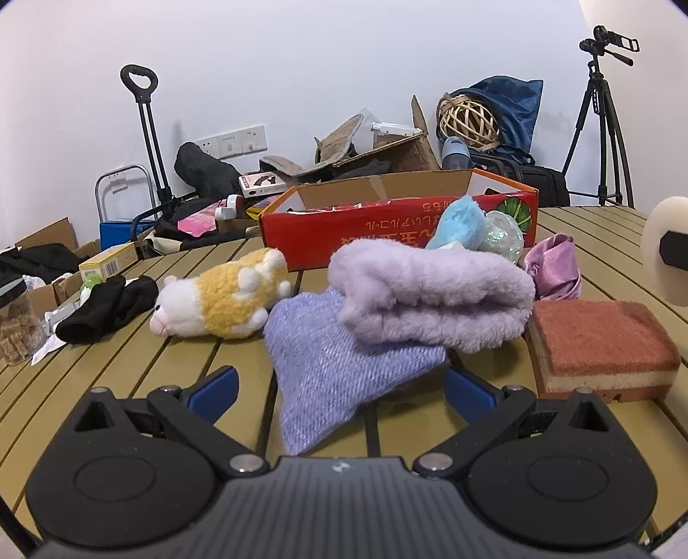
nearest to cam (the surface at [358, 307]|the surface at [172, 352]): The surface at [358, 307].
measured distance the surface at [404, 388] to the blue cloth located at [328, 367]: 5.8 centimeters.
the blue cloth located at [328, 367] distance to camera: 15.0 centimeters.
straight-line distance the surface at [172, 352] to the surface at [341, 215]: 22.0 centimeters.
the surface at [449, 181] ↔ the surface at [358, 307] distance: 48.6 centimeters.
